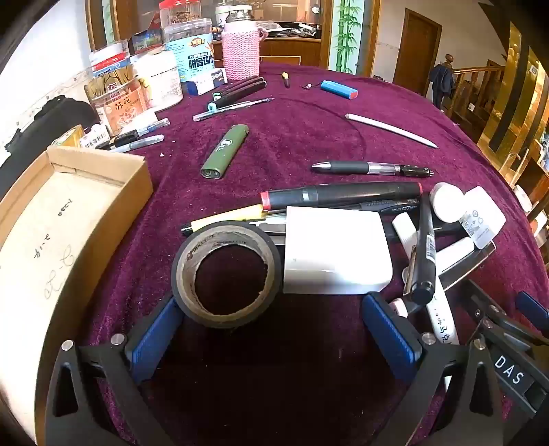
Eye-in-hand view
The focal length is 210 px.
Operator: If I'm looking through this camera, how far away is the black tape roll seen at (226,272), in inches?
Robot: Approximately 4.8 in.
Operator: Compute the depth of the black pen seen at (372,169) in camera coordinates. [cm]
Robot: Approximately 16.9 cm.
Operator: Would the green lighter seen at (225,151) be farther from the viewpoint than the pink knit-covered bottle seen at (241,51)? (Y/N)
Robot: N.
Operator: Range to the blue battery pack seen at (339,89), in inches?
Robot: Approximately 12.2 in.
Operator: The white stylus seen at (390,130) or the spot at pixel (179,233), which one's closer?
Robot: The spot at pixel (179,233).
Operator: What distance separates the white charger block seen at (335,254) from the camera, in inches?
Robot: Approximately 3.9 in.
